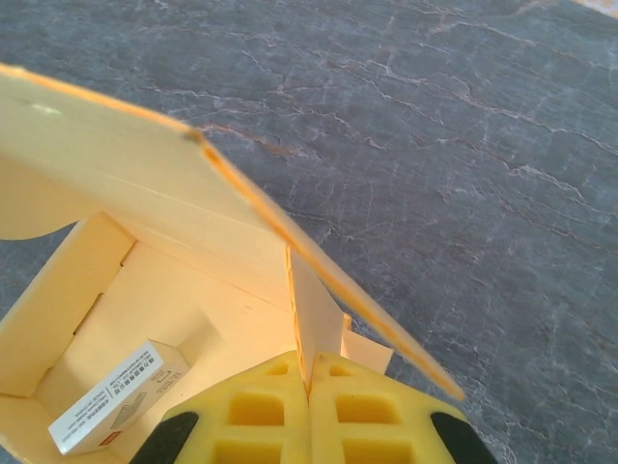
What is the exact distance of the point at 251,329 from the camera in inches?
7.96

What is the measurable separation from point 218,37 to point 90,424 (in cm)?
29.3

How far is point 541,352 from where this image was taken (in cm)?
18.2

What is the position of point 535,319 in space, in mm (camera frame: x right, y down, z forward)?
(112, 46, 189)

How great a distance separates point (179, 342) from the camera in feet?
0.67

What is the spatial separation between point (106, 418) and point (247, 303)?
8.2cm

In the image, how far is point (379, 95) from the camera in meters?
0.27

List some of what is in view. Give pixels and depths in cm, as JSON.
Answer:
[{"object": "small white printed carton", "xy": [116, 395], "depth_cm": 16.6}]

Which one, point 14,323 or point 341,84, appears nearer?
point 14,323

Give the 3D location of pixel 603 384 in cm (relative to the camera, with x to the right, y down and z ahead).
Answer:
(13.5, 7.2, 17.4)

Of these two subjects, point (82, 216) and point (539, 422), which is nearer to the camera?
point (539, 422)

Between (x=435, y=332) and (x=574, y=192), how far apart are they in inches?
4.66

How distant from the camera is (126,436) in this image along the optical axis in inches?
7.28

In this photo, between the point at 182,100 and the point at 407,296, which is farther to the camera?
the point at 182,100

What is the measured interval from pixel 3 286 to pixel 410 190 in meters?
0.26

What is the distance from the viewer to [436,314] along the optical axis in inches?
7.73

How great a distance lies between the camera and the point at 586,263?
199mm

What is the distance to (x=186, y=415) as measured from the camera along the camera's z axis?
64 mm
